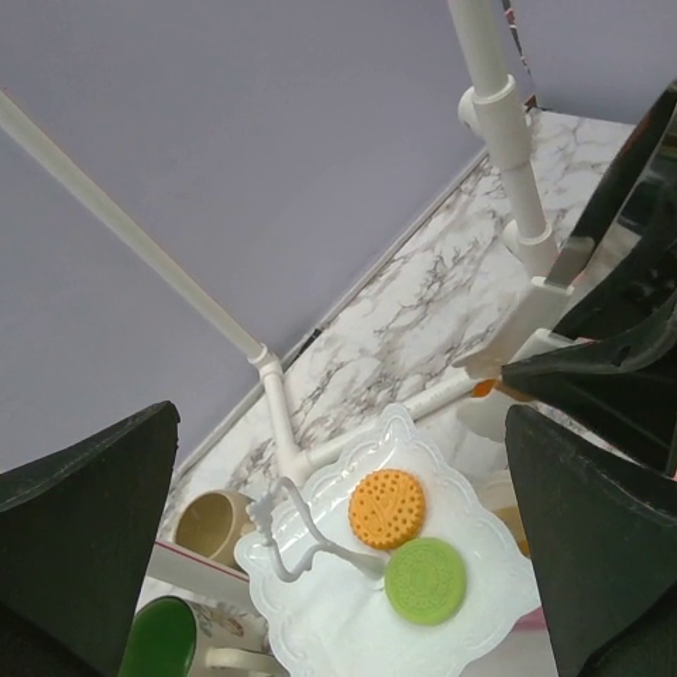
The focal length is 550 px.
Prompt: How far to go forward till I'm level with the orange biscuit?
Response: 55 mm forward.

Prompt: what's the side-to-side gap from the fingers to the orange biscuit
Response: Close to 19 mm to the right.

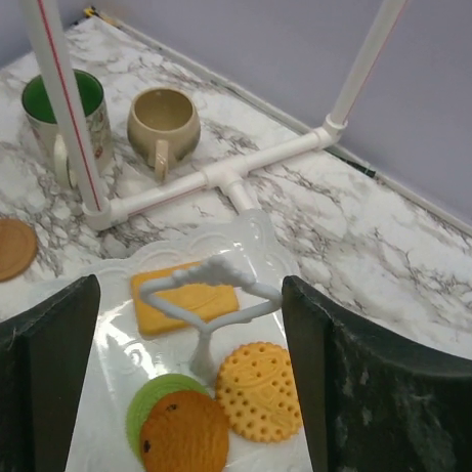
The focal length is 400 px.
Prompt: How far to go forward till I'm level with the yellow rectangular biscuit?
Response: 33 mm forward.

Prompt: what's the side-to-side gap from the fingers to the round brown cookie at (183, 439)
Response: Close to 4 mm to the left.

